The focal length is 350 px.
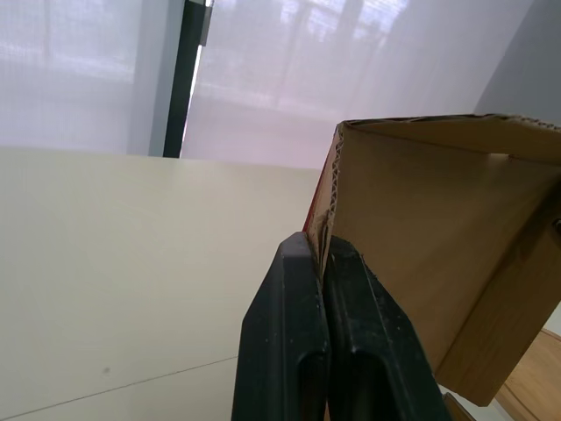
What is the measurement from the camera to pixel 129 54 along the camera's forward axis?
0.61m

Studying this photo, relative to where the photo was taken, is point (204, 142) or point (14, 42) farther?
point (204, 142)

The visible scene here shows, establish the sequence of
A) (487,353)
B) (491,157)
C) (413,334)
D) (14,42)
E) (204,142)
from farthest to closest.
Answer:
(204,142)
(14,42)
(487,353)
(491,157)
(413,334)

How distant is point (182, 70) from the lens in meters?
0.65

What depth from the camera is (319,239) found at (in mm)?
77

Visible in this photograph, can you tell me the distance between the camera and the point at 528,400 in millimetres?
299

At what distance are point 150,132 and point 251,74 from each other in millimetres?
246

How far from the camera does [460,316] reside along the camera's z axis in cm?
20.1

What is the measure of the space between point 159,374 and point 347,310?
223 millimetres

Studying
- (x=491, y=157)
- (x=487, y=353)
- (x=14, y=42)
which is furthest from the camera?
(x=14, y=42)

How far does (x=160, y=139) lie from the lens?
0.71m

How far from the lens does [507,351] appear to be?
19.1 cm

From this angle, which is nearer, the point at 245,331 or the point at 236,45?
the point at 245,331

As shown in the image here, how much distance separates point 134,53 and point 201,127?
198 mm

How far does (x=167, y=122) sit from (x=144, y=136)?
0.06 m

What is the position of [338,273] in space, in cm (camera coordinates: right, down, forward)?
(1.2, 1.3, 7.0)

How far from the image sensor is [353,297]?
0.214 ft

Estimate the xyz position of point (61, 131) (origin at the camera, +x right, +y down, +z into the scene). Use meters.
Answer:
(-0.411, -0.149, 0.637)

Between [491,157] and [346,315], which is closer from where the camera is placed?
[346,315]

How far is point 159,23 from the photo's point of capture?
60.1 centimetres

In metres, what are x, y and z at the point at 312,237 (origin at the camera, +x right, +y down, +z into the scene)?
(0.007, 0.006, 0.081)

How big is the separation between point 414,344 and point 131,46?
0.69 m

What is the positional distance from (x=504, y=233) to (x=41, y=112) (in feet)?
2.35
